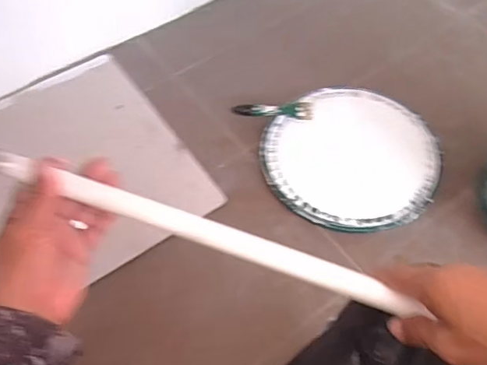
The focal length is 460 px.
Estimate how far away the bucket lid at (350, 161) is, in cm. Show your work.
Edges: (260, 160), (441, 160)
Real span across the line of sight ≈ 32.5 cm
Apparent span = 441 − 260 = 181 px
Depth = focal length × real span / apparent span = 460 × 32.5 / 181 = 82.6 cm
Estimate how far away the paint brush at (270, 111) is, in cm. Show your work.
Edges: (230, 110), (310, 110)
Real span across the line of sight ≈ 14.8 cm
Apparent span = 310 − 230 = 80 px
Depth = focal length × real span / apparent span = 460 × 14.8 / 80 = 85.1 cm
